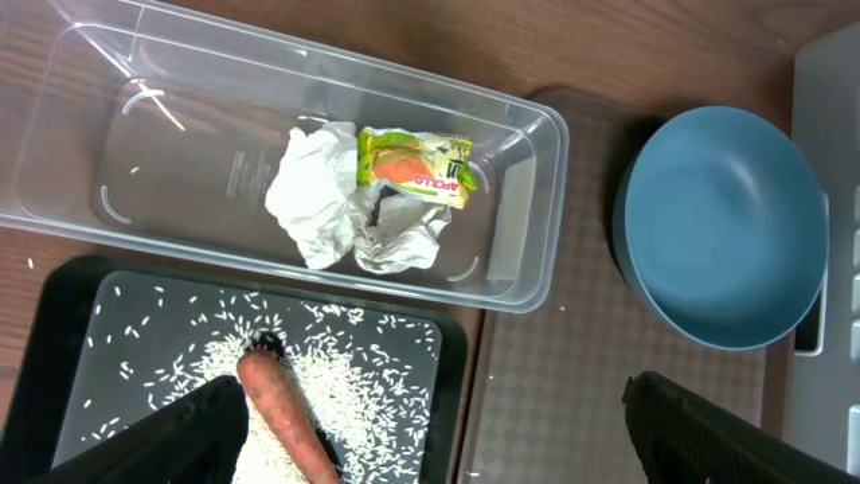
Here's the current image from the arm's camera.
- From the jaws, how far left or right is the carrot at (264, 378)?
a. left by 113mm b. right by 113mm
- a. left by 113mm
- From the jaws, how far left or right is the black tray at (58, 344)?
a. left by 246mm b. right by 246mm
- a. left by 246mm
- Along the gripper's pointing direction, would the carrot at (264, 378) lie beyond a 200mm advance?
a. Yes b. No
- b. No
- What is the depth gap between the gripper fingertips and the black tray, along the approach direction only?
a. 76mm b. 37mm c. 18mm d. 154mm
- d. 154mm
